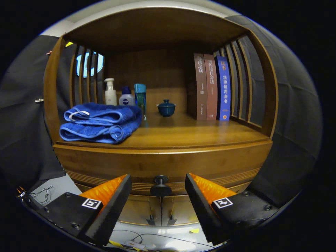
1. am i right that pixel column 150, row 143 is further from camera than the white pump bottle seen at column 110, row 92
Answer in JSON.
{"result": false}
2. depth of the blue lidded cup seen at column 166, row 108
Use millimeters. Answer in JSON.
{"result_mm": 402}
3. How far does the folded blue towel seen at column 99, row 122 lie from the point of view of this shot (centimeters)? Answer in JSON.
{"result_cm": 19.8}
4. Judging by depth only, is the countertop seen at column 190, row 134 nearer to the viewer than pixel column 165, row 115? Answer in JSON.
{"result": true}
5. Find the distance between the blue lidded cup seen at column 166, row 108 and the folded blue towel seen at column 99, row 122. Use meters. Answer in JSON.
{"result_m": 0.249}
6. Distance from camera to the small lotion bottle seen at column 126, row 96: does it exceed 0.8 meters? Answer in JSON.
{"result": false}
